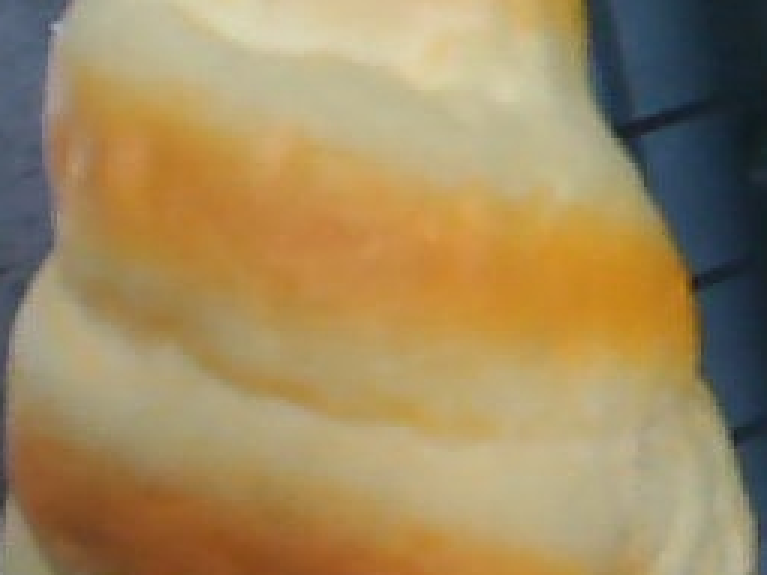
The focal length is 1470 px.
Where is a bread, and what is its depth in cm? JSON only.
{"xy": [365, 432], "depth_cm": 9.7}
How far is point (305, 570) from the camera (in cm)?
9.6
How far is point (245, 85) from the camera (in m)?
0.10
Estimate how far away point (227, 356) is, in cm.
9.8
